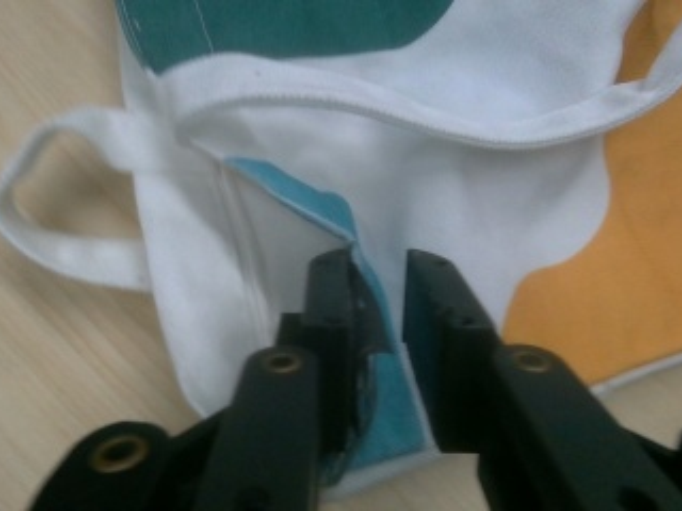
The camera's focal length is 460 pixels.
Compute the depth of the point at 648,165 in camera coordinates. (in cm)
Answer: 19.2 cm.
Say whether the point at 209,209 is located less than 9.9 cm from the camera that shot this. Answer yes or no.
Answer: No.
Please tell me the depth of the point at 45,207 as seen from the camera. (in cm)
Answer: 14.7 cm.
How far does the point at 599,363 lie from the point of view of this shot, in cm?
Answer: 16.9 cm.
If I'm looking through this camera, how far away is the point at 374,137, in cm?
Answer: 15.6 cm.
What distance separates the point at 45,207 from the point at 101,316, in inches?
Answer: 1.7 in.
